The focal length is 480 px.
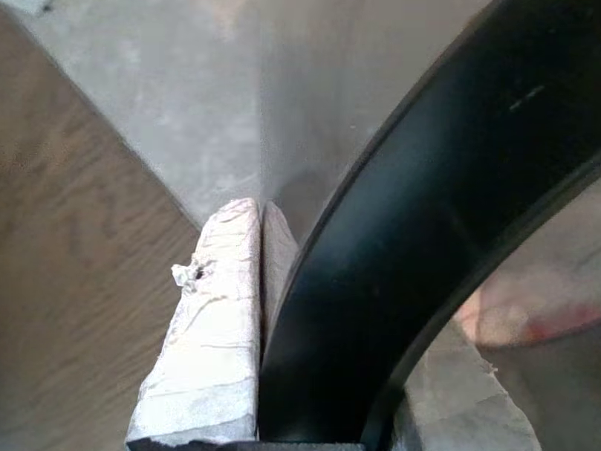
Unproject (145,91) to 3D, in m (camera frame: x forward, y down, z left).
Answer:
(0.480, -0.135, 0.157)

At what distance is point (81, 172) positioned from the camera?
0.502 meters

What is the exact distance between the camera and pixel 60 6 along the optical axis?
490 millimetres

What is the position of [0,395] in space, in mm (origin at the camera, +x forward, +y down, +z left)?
(549, 208, 368)

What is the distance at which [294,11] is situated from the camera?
1.393 ft

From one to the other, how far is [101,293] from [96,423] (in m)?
0.154

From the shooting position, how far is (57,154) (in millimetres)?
506

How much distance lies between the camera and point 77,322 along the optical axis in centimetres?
51.5

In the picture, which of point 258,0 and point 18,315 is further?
point 18,315

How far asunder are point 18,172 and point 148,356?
25.4 cm

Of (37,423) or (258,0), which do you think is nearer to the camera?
(258,0)

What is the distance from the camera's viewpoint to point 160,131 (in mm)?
479

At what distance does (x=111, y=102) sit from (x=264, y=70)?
0.546ft

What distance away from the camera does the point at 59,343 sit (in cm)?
52.2

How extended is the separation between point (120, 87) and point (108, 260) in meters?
0.182

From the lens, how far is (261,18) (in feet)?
1.474

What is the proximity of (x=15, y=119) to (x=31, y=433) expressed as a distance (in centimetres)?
37.2

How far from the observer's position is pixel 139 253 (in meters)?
0.493

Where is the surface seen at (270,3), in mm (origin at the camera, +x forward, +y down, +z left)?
(445, -203, 28)

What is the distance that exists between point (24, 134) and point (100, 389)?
0.976 feet
